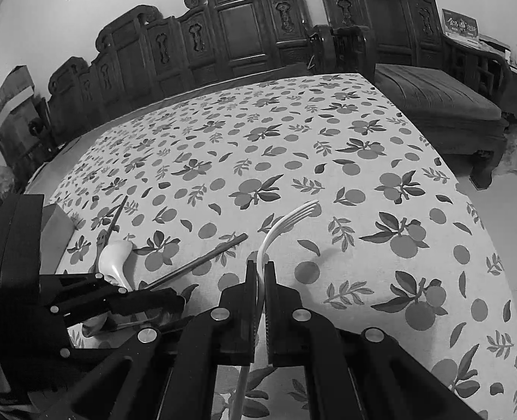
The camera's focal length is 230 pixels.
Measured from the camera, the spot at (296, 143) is 31.8 cm away.
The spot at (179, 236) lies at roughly 24.5 cm from the camera.
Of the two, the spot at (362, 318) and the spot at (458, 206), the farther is the spot at (458, 206).
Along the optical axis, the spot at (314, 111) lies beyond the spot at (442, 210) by 19.2 cm.
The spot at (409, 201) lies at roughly 20.7 cm from the camera.
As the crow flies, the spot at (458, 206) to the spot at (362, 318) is 16.9 cm.
